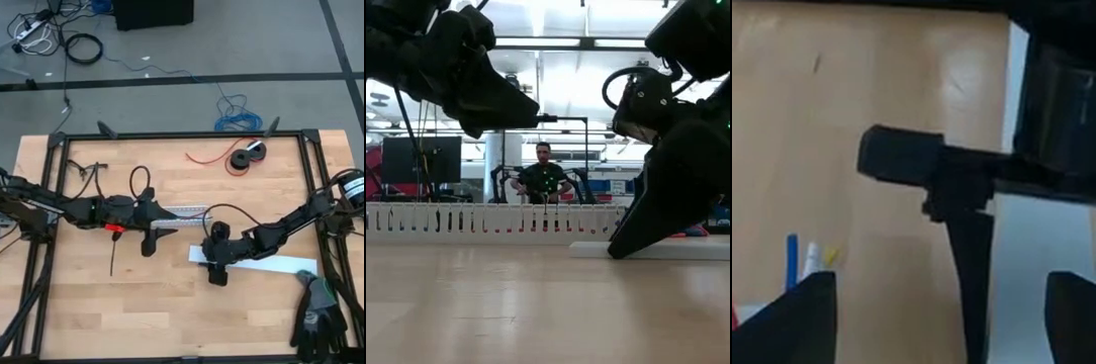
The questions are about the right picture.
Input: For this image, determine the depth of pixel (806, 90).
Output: Approximately 425 mm
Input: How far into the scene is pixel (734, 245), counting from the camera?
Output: Approximately 305 mm
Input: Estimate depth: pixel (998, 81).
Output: Approximately 450 mm
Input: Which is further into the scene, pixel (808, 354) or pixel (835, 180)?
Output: Pixel (835, 180)
